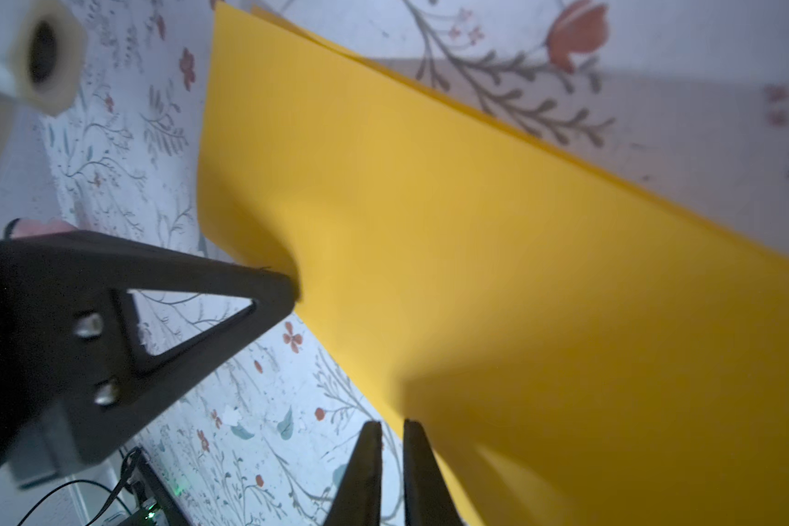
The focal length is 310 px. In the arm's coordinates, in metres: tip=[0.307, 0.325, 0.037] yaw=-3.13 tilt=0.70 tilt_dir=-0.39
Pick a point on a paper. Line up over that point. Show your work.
Paper: pixel (606, 352)
Spot straight below the gripper: (414, 415)
Gap right in the image ~ 0.049 m
Gap up in the image ~ 0.037 m
Image right, in the arm's axes = (cos(yaw), sin(yaw)) = (cos(-3.13), sin(-3.13)) = (-1.000, -0.012)
Image up, in the arm's axes = (-sin(yaw), cos(yaw)) = (0.012, -1.000)
Move = gap right * image right + gap up * image up = 0.049 * (-1.000, -0.012) + 0.037 * (0.012, -1.000) = (-0.049, -0.038) m
Goal = tip + move = (0.307, 0.325) + (-0.049, -0.038) = (0.258, 0.287) m
Length of the move = sqrt((-0.049)**2 + (-0.038)**2) = 0.062 m
Lined up before moving (within 0.02 m)? 0.062 >= 0.02, so no
